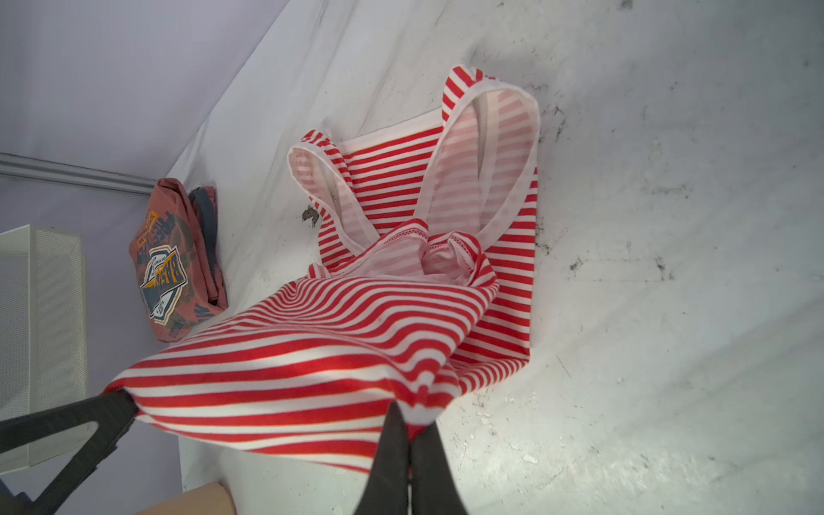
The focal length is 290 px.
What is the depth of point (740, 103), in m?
0.151
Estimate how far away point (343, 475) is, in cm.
31.1
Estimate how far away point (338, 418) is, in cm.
10.7
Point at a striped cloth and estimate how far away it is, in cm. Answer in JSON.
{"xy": [401, 322], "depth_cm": 11.7}
